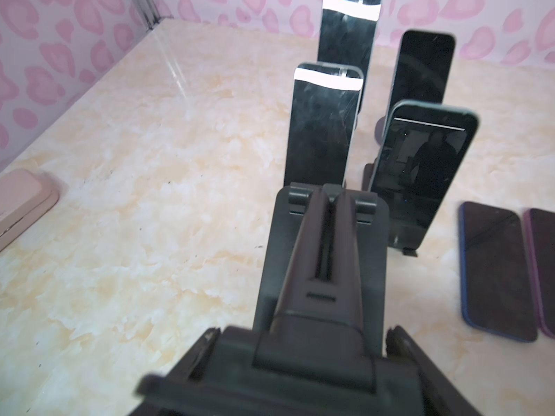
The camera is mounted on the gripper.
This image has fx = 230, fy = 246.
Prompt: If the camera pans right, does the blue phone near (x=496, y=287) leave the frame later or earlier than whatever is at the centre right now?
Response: later

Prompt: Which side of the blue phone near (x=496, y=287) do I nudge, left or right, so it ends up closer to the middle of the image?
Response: right

